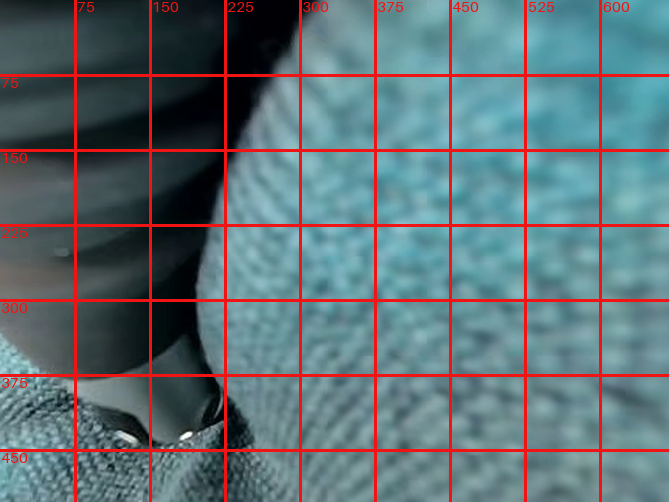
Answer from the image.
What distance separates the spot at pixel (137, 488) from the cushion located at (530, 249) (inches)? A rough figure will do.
Approx. 3 inches
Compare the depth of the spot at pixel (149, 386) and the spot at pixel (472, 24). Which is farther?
The spot at pixel (149, 386)
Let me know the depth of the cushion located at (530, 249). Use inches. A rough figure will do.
Approx. 2 inches
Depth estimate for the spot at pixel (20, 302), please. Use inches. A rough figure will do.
Approx. 2 inches
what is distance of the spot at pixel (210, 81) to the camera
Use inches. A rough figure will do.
Approx. 2 inches
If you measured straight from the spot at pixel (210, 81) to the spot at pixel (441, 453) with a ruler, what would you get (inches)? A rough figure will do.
Approx. 2 inches
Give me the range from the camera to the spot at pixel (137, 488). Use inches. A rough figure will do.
Approx. 3 inches
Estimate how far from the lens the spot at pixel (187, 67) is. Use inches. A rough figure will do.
Approx. 2 inches
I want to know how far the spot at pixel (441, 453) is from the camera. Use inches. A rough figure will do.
Approx. 2 inches
